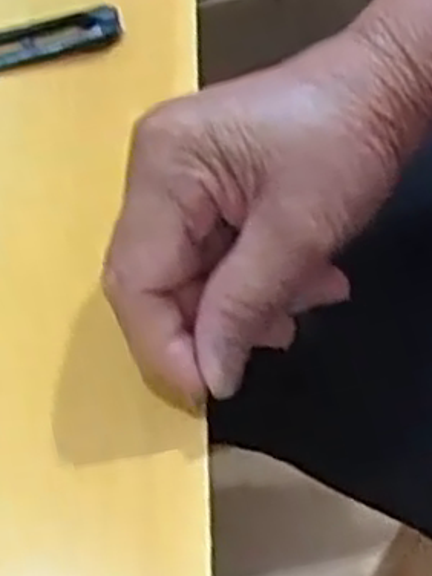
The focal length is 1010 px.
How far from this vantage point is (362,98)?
0.31 meters

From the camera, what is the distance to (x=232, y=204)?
0.987 ft

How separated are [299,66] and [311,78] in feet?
0.04

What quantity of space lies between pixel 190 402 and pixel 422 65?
12.7 centimetres

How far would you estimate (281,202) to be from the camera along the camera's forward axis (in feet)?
0.98

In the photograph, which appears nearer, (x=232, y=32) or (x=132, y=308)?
(x=132, y=308)

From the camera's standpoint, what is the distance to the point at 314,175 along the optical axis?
303 millimetres

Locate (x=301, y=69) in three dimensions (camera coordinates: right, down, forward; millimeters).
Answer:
(27, -70, 320)

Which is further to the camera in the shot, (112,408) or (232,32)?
(232,32)

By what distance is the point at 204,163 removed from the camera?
0.29m

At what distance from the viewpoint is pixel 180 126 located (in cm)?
30.0

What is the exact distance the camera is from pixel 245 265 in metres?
0.30

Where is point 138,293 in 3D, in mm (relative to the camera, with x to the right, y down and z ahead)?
(-23, 2, 301)

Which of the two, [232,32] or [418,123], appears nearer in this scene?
[418,123]

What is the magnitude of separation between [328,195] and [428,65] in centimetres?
5.3

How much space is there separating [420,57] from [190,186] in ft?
0.27

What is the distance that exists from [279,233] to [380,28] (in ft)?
0.26

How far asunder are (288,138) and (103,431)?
0.11 m

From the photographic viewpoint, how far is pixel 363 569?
2.586ft

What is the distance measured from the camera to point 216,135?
0.30 meters

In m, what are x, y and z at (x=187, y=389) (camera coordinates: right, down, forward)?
(-0.009, 0.032, 0.316)
